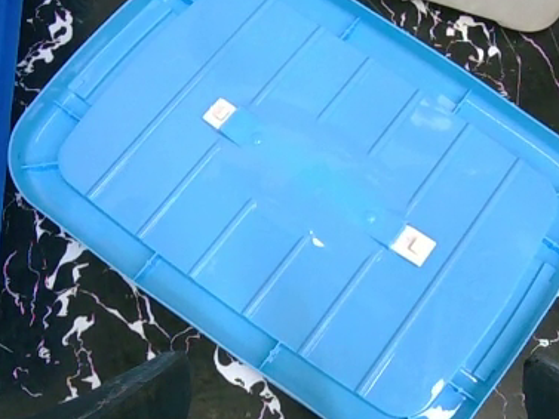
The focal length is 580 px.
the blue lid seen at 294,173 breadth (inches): 9.5
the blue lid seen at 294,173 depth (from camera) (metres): 0.373
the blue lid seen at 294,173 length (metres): 0.344
